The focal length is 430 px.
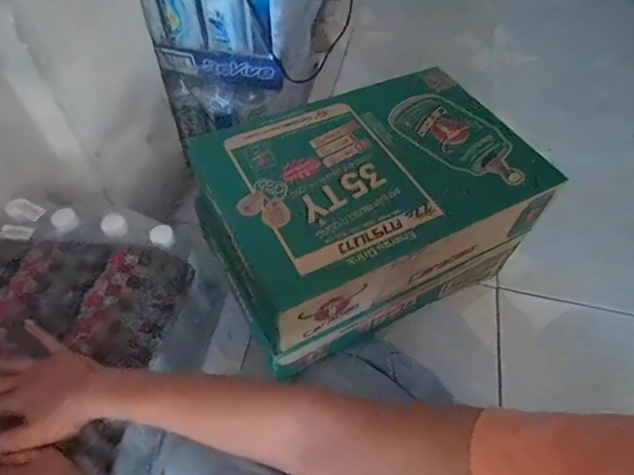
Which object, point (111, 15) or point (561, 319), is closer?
point (111, 15)

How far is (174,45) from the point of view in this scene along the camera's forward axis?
2.236 ft

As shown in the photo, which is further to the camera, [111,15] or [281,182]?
[111,15]

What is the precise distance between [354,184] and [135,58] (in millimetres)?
390

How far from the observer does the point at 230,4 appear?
61.3 centimetres

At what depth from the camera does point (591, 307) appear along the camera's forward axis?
30.38 inches

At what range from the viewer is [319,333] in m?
0.51

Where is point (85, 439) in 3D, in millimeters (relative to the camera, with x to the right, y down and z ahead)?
(-221, 193, 415)

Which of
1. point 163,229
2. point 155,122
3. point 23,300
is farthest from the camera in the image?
point 155,122

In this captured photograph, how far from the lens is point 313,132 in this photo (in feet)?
1.85

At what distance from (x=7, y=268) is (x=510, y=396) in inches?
31.70

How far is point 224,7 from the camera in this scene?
0.62 meters

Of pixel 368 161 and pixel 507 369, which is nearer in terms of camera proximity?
pixel 368 161

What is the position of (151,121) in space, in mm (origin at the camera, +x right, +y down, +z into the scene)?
(-276, -194, 724)

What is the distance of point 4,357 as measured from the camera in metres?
0.43

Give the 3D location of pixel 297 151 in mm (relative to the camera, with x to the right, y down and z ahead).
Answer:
(-24, -107, 541)

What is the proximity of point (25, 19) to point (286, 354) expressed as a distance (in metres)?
0.45

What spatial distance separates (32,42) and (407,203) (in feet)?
1.45

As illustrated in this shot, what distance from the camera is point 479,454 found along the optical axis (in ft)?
0.76

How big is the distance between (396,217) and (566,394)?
1.820 ft

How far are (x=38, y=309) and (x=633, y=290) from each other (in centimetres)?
91.7

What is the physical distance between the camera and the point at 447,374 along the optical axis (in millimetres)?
862

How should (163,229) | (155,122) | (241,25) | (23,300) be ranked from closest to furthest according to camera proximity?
1. (23,300)
2. (163,229)
3. (241,25)
4. (155,122)
